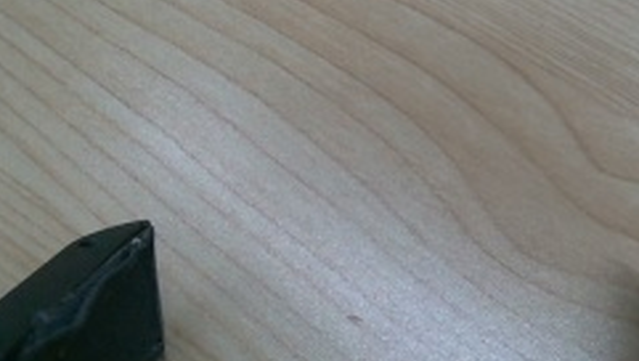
What is the depth value of the point at column 96, row 107?
(A) 5.0 inches
(B) 2.3 inches
Answer:
(A) 5.0 inches
Straight-line distance, the point at column 96, row 107 to the point at column 335, row 195?
(A) 9.6 inches
(B) 4.6 inches
(C) 2.2 inches
(D) 20.0 inches
Answer:
(C) 2.2 inches
what is distance of the point at column 234, row 250 to the camera
(A) 9.2 inches
(B) 4.3 inches
(C) 2.0 inches
Answer:
(B) 4.3 inches
Check whether the distance from the camera to the point at column 335, row 195 is below 1.9 inches.
(A) Yes
(B) No
Answer:
(B) No
Would you say the point at column 144, row 80 or the point at column 192, row 282 is farther from the camera?
(A) the point at column 192, row 282
(B) the point at column 144, row 80
Answer:
(B) the point at column 144, row 80
Check: the point at column 78, row 330 nearer than 5 inches to camera?
(A) Yes
(B) No
Answer:
(A) Yes
Is the point at column 518, row 298 nearer than 5 inches to the camera or not?
(A) Yes
(B) No
Answer:
(A) Yes
What distance is there between the point at column 234, row 250 and the point at column 144, row 80?
(A) 1.3 inches
(B) 1.8 inches
(C) 2.7 inches
(D) 0.9 inches
Answer:
(B) 1.8 inches
